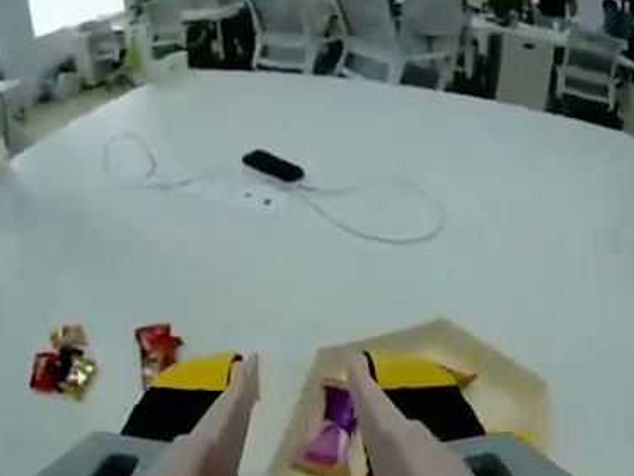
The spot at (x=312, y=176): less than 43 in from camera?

Yes

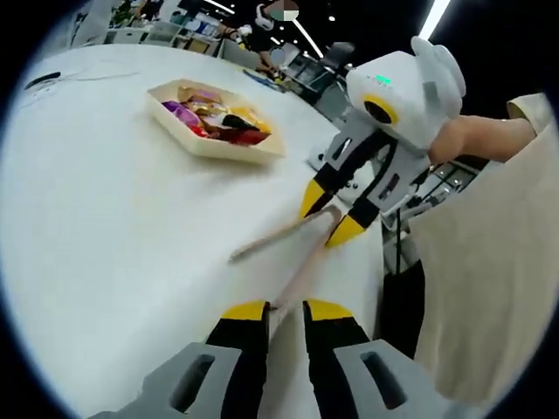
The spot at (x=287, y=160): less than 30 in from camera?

Yes

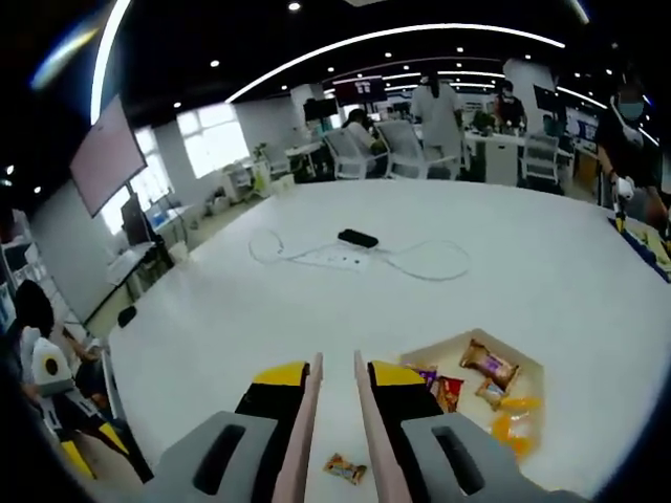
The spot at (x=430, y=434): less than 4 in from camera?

Yes

